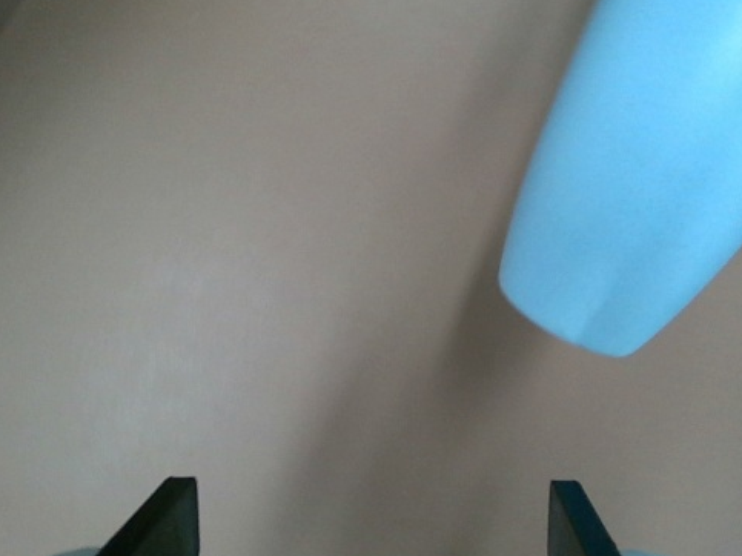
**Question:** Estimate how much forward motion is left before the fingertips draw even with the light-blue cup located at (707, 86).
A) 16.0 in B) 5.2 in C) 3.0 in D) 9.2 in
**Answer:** C) 3.0 in

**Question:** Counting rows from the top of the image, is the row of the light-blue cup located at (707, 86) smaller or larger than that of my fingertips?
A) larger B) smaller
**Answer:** B) smaller

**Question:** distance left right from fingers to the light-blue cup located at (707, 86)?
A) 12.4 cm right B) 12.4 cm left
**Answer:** A) 12.4 cm right

